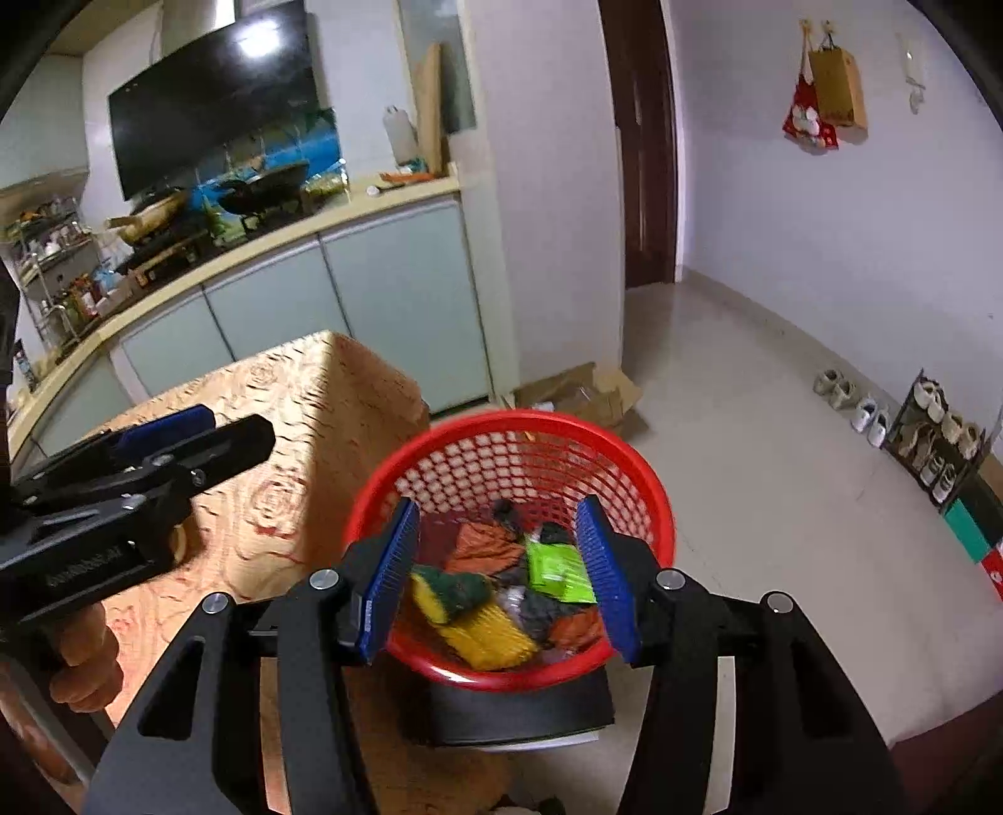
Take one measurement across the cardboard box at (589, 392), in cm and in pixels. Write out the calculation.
Physical size ~ 26.3 cm
Edge pixels: (537, 380), (634, 404)
Size in pixels = sqrt((634 - 537)**2 + (404 - 380)**2) = 100 px
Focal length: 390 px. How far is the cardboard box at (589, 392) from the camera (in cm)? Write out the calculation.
Depth = focal length * physical size / size in pixels = 390 * 26.3 / 100 = 102.6 cm
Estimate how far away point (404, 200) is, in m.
0.86
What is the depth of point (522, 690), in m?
0.15
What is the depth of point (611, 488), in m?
0.28
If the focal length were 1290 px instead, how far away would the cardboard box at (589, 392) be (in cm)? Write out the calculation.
Depth = focal length * physical size / size in pixels = 1290 * 26.3 / 100 = 339.3 cm
